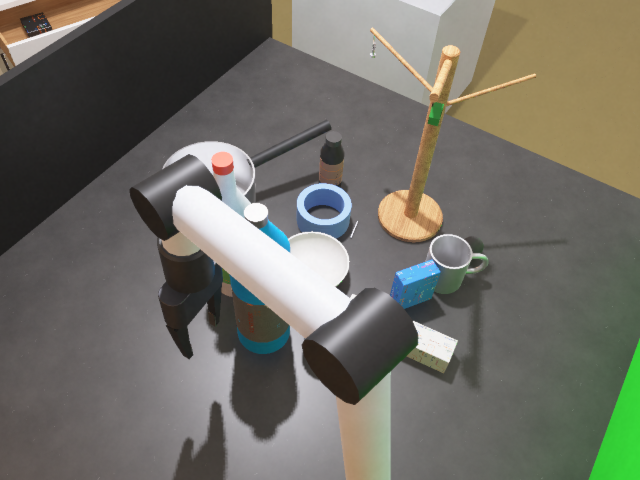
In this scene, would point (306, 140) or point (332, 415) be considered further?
point (306, 140)

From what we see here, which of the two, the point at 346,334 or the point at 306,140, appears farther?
the point at 306,140

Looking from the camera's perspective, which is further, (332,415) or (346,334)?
(332,415)

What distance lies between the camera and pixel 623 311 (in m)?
1.069

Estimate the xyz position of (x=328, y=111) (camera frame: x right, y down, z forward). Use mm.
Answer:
(19, -289, 1357)

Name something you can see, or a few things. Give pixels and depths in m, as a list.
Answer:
- box (415, 284): 0.997 m
- mug (453, 256): 1.094 m

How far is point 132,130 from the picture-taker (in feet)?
4.051

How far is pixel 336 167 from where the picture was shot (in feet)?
3.803

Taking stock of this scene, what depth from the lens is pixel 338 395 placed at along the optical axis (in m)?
0.464

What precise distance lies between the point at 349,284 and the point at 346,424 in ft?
1.858

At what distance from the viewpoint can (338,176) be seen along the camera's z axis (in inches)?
46.61

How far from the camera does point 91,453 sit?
884 mm

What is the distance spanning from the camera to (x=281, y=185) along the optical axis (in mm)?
1217

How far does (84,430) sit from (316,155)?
2.248ft

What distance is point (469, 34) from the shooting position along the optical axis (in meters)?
2.235

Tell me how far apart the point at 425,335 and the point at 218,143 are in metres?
0.526

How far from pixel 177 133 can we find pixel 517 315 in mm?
782

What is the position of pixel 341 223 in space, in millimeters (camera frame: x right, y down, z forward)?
(40, -30, 1113)
